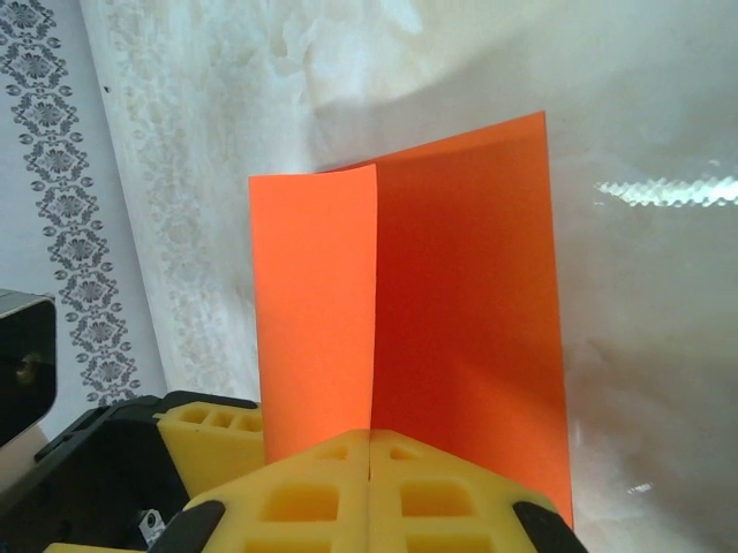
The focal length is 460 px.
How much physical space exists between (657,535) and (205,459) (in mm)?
139

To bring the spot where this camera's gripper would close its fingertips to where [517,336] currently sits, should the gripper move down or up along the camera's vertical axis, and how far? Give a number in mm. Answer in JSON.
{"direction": "up", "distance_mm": 23}

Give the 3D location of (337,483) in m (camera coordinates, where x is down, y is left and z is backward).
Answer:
(0.031, 0.005, -0.069)

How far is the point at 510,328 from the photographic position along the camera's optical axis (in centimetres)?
9.8

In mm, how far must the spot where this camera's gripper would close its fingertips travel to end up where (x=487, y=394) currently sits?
32

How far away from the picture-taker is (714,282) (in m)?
0.065

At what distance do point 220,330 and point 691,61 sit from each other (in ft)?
0.983

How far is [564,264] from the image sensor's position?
8.5 centimetres

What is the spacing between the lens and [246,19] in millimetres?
177

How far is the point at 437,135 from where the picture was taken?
105 millimetres

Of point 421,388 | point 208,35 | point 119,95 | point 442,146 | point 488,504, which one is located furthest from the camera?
point 119,95

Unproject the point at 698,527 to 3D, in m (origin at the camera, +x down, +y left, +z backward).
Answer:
(0.041, -0.054, -0.074)

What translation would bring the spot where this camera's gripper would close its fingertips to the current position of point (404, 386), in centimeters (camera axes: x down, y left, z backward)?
(-0.4, -1.0, -4.1)

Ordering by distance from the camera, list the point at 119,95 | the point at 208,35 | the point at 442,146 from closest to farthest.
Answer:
the point at 442,146 → the point at 208,35 → the point at 119,95

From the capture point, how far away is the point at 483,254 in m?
0.100

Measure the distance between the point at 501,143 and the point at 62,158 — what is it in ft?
2.171

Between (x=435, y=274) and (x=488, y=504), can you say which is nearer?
(x=488, y=504)

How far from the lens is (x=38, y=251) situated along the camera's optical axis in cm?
57.8

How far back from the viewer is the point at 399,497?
0.212 ft

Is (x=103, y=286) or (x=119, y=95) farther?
(x=103, y=286)

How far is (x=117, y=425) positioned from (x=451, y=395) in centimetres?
12.5

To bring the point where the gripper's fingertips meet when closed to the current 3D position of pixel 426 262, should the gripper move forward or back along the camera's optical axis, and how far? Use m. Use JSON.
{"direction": "forward", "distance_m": 0.022}

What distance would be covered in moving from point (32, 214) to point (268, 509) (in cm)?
66.5

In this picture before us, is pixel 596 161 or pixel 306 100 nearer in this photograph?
pixel 596 161

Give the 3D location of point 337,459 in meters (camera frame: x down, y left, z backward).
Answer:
(0.031, 0.006, -0.079)

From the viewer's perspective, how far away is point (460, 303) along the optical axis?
0.355ft
